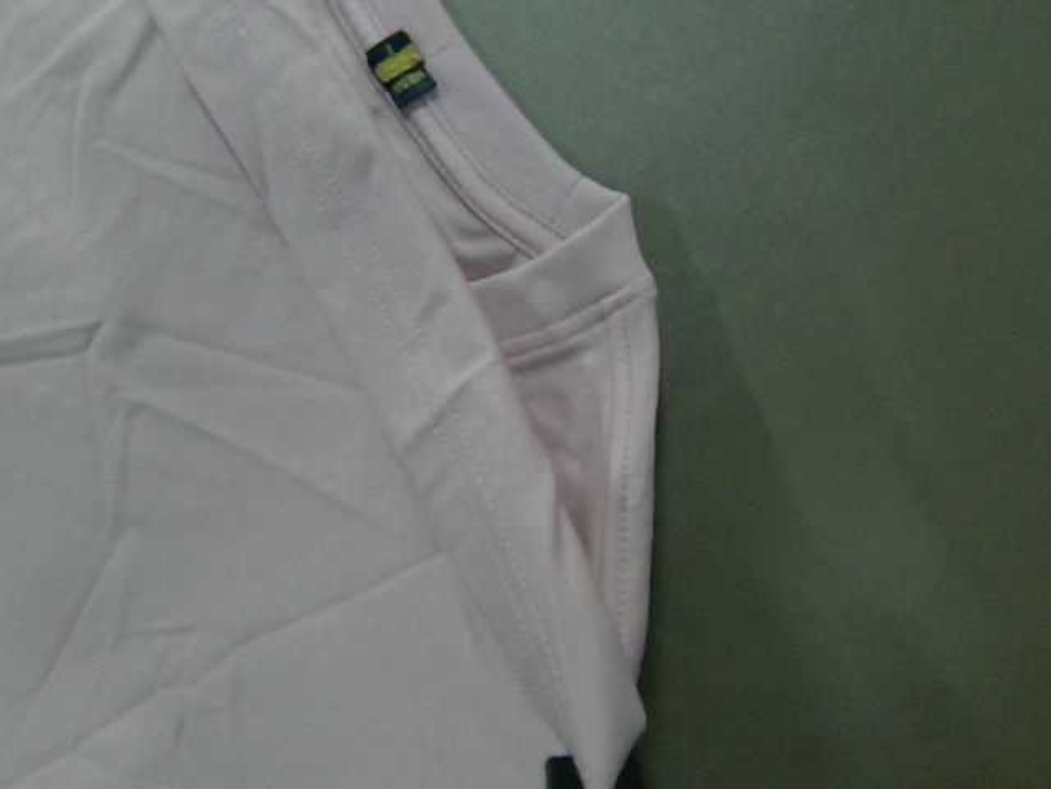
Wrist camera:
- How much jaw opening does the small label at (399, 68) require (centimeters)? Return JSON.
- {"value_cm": 1.3}
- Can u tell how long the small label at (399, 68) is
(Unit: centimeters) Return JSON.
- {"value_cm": 1.8}
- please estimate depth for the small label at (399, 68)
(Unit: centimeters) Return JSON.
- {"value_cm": 19.0}
